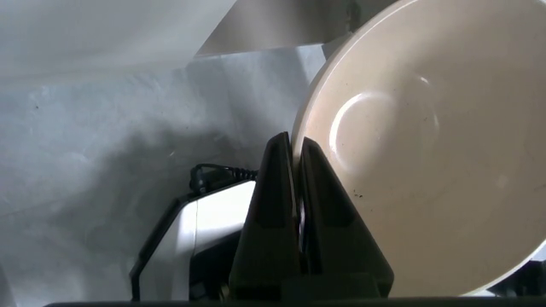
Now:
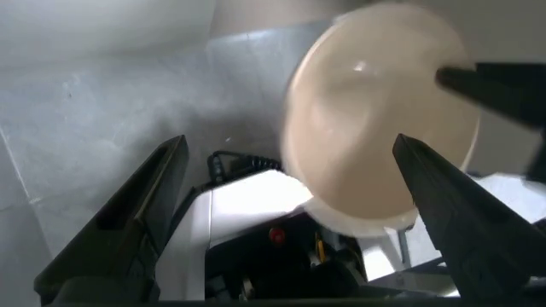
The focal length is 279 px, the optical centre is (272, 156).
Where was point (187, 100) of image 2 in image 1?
[161, 114]
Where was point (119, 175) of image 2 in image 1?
[89, 188]
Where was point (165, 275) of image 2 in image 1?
[149, 286]
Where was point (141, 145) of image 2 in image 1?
[113, 158]
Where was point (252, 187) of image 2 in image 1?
[234, 196]
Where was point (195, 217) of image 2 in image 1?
[181, 226]
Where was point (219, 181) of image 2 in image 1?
[203, 191]
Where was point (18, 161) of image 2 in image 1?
out of view
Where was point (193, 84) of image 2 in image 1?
[167, 99]
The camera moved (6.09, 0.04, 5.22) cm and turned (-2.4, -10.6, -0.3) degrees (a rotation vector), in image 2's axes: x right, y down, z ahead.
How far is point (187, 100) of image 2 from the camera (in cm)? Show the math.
Match in image 1: (161, 114)
Lens distortion: small
Without the rotation = (161, 114) rotated by (2.4, 10.6, 0.3) degrees = (217, 104)
Shift in x = 217 - 187 = 30 px
Pixels from centre = 217 - 272 = -55 px
Depth = (focal length · move right - pixels from centre · move ahead) / shift = (279 · 6.09 - (-55) · 5.22) / 30 = (1699.11 - (-287.1)) / 30 = 1986.21 / 30 = 66.2 cm
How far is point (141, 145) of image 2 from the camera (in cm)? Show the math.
Match in image 1: (113, 158)
Lens distortion: small
Without the rotation = (113, 158) rotated by (2.4, 10.6, 0.3) degrees = (175, 146)
Shift in x = 175 - 141 = 34 px
Pixels from centre = 175 - 272 = -97 px
Depth = (focal length · move right - pixels from centre · move ahead) / shift = (279 · 6.09 - (-97) · 5.22) / 34 = (1699.11 - (-506.34)) / 34 = 2205.45 / 34 = 64.9 cm
